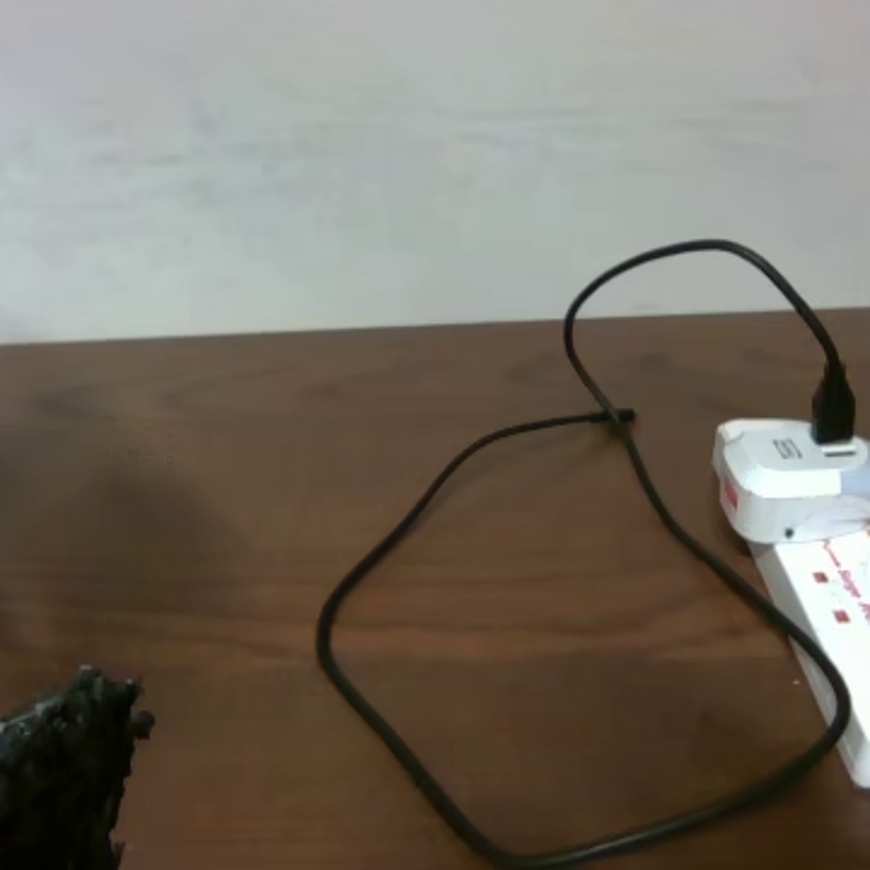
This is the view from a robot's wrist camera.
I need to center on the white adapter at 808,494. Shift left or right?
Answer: right
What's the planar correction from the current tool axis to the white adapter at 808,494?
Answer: It's 13.2 cm right and 8.7 cm down.
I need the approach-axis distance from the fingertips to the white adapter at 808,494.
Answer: That'd be 21.3 cm.
